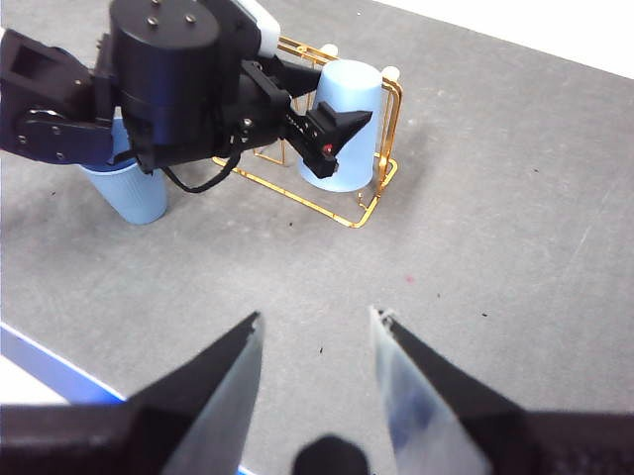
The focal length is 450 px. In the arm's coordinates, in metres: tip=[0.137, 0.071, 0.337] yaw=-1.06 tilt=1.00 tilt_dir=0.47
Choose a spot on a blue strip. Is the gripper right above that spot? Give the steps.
Blue strip: pixel (49, 367)
Spot straight below the gripper: below the picture
Offset right in the picture ≈ -0.251 m
Offset up in the picture ≈ 0.096 m
Picture right, in the arm's axes = (cos(yaw), sin(yaw)) = (cos(-1.06), sin(-1.06)) = (0.489, -0.872)
Picture up, in the arm's axes = (-sin(yaw), cos(yaw)) = (0.872, 0.489)
Move = offset right × picture right + offset up × picture up = -0.251 × (0.489, -0.872) + 0.096 × (0.872, 0.489) = (-0.039, 0.266) m
Goal = tip + move = (0.137, 0.071) + (-0.039, 0.266) = (0.098, 0.337) m
Length of the move = √((-0.039)² + 0.266²) = 0.269 m
Lined up (within 0.02 m)? 0.269 ≥ 0.02, so no
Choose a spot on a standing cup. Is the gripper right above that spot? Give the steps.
Standing cup: pixel (133, 194)
Spot straight below the gripper: below the picture
Offset right in the picture ≈ -0.191 m
Offset up in the picture ≈ 0.263 m
Picture right, in the arm's axes = (cos(yaw), sin(yaw)) = (cos(-1.06), sin(-1.06)) = (0.489, -0.872)
Picture up, in the arm's axes = (-sin(yaw), cos(yaw)) = (0.872, 0.489)
Move = offset right × picture right + offset up × picture up = -0.191 × (0.489, -0.872) + 0.263 × (0.872, 0.489) = (0.136, 0.295) m
Goal = tip + move = (0.137, 0.071) + (0.136, 0.295) = (0.273, 0.366) m
Length of the move = √(0.136² + 0.295²) = 0.325 m
Lined up (within 0.02 m)? 0.325 ≥ 0.02, so no
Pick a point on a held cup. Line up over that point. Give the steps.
Held cup: pixel (350, 90)
Spot straight below the gripper: below the picture
Offset right in the picture ≈ 0.025 m
Offset up in the picture ≈ 0.244 m
Picture right, in the arm's axes = (cos(yaw), sin(yaw)) = (cos(-1.06), sin(-1.06)) = (0.489, -0.872)
Picture up, in the arm's axes = (-sin(yaw), cos(yaw)) = (0.872, 0.489)
Move = offset right × picture right + offset up × picture up = 0.025 × (0.489, -0.872) + 0.244 × (0.872, 0.489) = (0.225, 0.098) m
Goal = tip + move = (0.137, 0.071) + (0.225, 0.098) = (0.362, 0.169) m
Length of the move = √(0.225² + 0.098²) = 0.245 m
Lined up before moving (within 0.02 m)? 0.245 ≥ 0.02, so no
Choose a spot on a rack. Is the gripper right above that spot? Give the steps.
Rack: pixel (381, 173)
Spot straight below the gripper: below the picture
Offset right in the picture ≈ 0.088 m
Offset up in the picture ≈ 0.325 m
Picture right, in the arm's axes = (cos(yaw), sin(yaw)) = (cos(-1.06), sin(-1.06)) = (0.489, -0.872)
Picture up, in the arm's axes = (-sin(yaw), cos(yaw)) = (0.872, 0.489)
Move = offset right × picture right + offset up × picture up = 0.088 × (0.489, -0.872) + 0.325 × (0.872, 0.489) = (0.326, 0.082) m
Goal = tip + move = (0.137, 0.071) + (0.326, 0.082) = (0.463, 0.153) m
Length of the move = √(0.326² + 0.082²) = 0.336 m
Lined up (within 0.02 m)? 0.336 ≥ 0.02, so no
